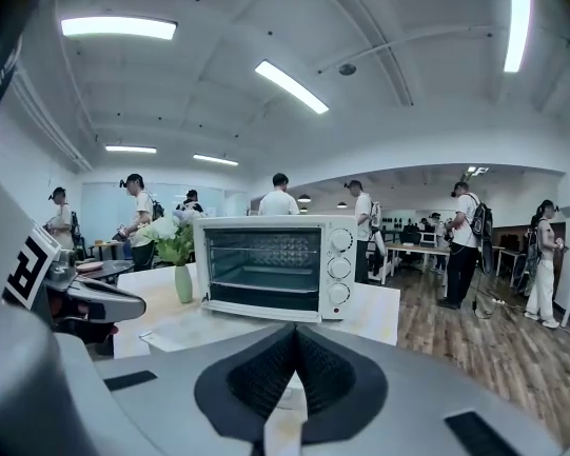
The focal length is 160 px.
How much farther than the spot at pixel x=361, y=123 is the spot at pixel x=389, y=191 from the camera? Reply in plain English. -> The spot at pixel x=389, y=191 is farther from the camera than the spot at pixel x=361, y=123 by 2.5 ft.
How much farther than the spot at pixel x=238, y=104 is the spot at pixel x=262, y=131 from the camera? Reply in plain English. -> The spot at pixel x=262, y=131 is farther from the camera than the spot at pixel x=238, y=104 by 3.4 ft.
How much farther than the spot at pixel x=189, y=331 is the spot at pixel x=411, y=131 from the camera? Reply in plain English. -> The spot at pixel x=411, y=131 is farther from the camera than the spot at pixel x=189, y=331 by 7.3 ft.
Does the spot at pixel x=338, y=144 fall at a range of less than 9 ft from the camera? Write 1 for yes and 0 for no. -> 0
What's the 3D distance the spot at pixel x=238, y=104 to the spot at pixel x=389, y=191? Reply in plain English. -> The direct distance between the spot at pixel x=238, y=104 and the spot at pixel x=389, y=191 works out to 15.0 ft.
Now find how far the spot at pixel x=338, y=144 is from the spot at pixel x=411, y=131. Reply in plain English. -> From the spot at pixel x=411, y=131 to the spot at pixel x=338, y=144 it is 5.7 ft.
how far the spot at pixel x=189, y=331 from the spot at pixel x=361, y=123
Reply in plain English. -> The Euclidean distance from the spot at pixel x=189, y=331 to the spot at pixel x=361, y=123 measures 14.8 ft.
